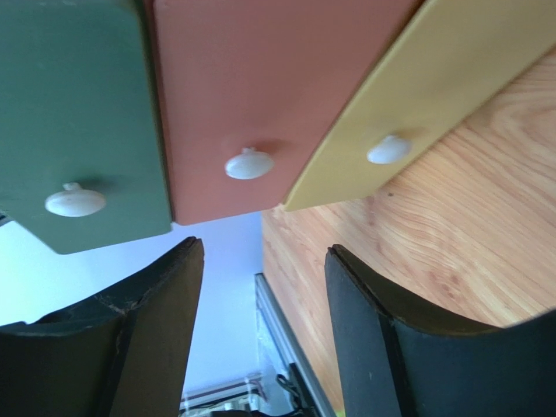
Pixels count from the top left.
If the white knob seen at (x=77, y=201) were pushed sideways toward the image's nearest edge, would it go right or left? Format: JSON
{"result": "left"}
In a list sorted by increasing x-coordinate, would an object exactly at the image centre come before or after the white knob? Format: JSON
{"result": "after"}
